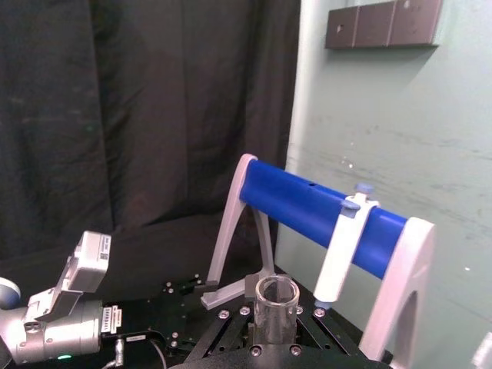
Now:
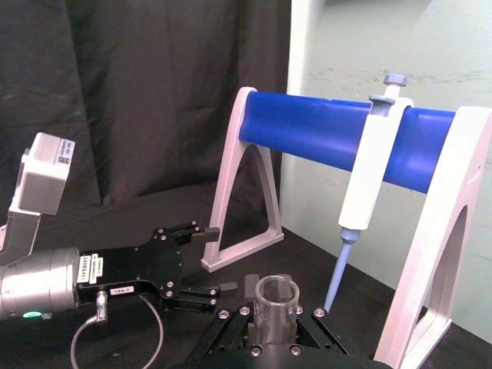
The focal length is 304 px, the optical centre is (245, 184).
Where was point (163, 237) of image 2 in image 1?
[170, 290]
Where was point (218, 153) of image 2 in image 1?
[223, 186]
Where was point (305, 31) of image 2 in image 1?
[309, 79]
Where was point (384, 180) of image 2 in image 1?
[353, 263]
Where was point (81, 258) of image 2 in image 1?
[104, 310]
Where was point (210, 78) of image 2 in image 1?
[219, 121]
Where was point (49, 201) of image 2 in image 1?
[91, 285]
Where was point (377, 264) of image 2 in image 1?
[365, 298]
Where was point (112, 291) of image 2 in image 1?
[128, 339]
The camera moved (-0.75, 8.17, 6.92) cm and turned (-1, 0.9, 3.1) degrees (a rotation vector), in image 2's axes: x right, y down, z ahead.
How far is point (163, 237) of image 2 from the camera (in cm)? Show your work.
In image 1: (170, 290)
Lens distortion: small
Corrected for the turn = (170, 290) rotated by (1, -0.9, -3.1) degrees = (171, 288)
Shift in y = 288 - 237 = 51 px
Pixels from centre = 288 - 184 = 104 px
Depth = (focal length × move down - pixels from centre × move ahead) / shift = (304 × 8.17 - 104 × 6.92) / 51 = (2483.68 - 719.68) / 51 = 1764 / 51 = 34.6 cm
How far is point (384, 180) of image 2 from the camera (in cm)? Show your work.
In image 1: (353, 263)
Lens distortion: small
Corrected for the turn = (353, 263) rotated by (1, -0.9, -3.1) degrees = (351, 251)
Shift in y = 251 - 180 = 71 px
Pixels from centre = 251 - 184 = 67 px
Depth = (focal length × move down - pixels from centre × move ahead) / shift = (304 × 8.17 - 67 × 6.92) / 71 = (2483.68 - 463.64) / 71 = 2020.04 / 71 = 28.5 cm
